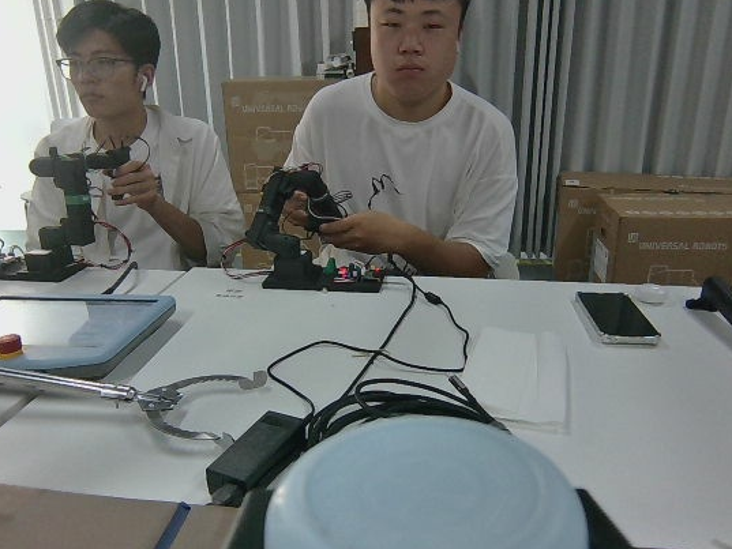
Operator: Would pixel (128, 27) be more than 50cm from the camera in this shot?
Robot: yes
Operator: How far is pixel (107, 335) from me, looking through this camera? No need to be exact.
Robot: 82cm
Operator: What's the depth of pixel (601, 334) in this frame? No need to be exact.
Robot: 85cm
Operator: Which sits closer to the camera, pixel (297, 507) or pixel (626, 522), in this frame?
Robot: pixel (297, 507)
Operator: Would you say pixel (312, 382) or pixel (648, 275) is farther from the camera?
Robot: pixel (648, 275)
